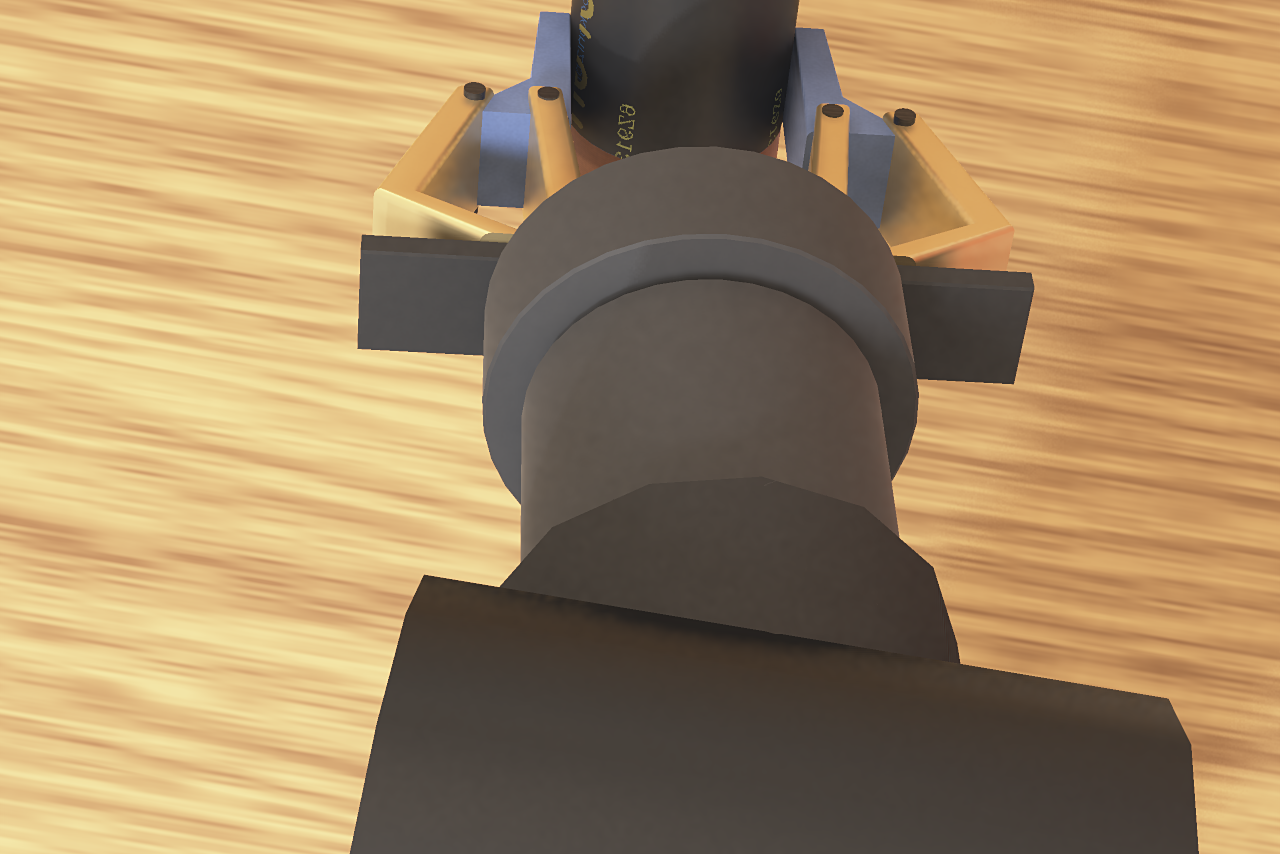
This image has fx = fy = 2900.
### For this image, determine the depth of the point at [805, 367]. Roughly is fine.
50 centimeters

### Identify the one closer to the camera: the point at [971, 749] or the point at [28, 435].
the point at [971, 749]

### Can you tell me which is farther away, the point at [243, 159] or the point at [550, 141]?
the point at [243, 159]

